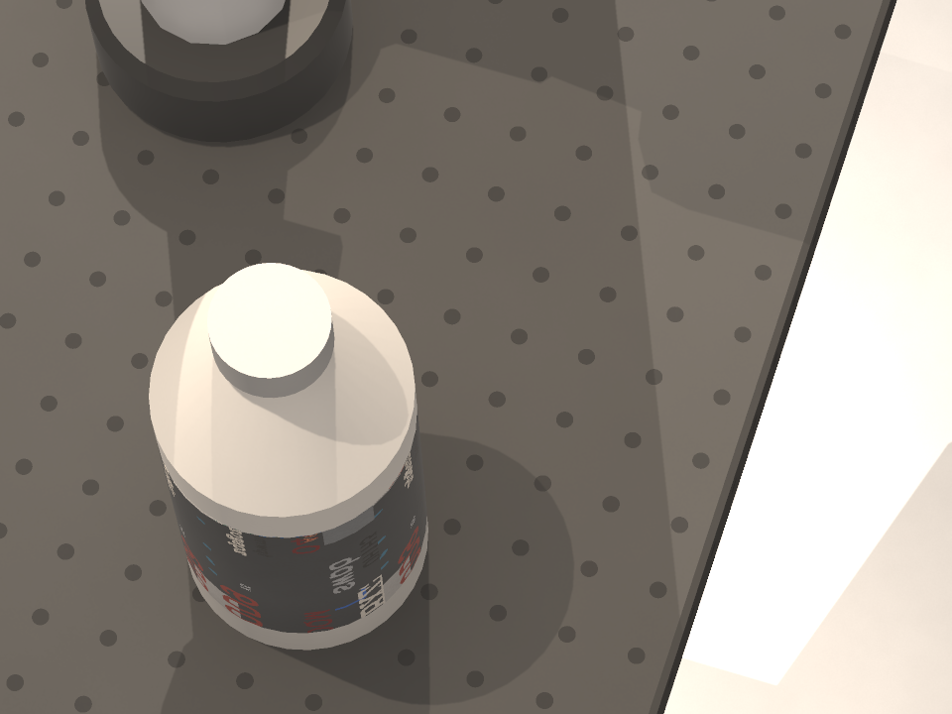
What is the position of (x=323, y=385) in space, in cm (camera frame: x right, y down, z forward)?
(-3.7, 0.7, 101.4)

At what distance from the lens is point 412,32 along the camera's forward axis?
3.936 ft

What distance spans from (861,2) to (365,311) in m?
0.230

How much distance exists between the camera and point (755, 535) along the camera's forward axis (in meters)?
1.916

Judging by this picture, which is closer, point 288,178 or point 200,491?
point 200,491

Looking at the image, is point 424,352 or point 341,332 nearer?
point 341,332

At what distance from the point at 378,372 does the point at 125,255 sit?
166 mm

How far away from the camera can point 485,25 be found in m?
1.200

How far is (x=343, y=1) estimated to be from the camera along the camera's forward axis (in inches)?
46.01

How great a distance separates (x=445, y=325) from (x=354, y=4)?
0.104m

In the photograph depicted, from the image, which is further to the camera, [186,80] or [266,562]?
[186,80]

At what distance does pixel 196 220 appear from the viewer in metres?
1.179

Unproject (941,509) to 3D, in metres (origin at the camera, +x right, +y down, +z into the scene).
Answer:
(0.215, 0.070, 1.919)

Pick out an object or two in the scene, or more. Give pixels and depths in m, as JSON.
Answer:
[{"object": "bottle", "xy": [293, 455], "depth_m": 1.021}]

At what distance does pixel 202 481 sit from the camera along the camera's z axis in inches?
40.62

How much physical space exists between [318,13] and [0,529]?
6.64 inches

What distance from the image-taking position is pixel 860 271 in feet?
6.442

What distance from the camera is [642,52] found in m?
1.196
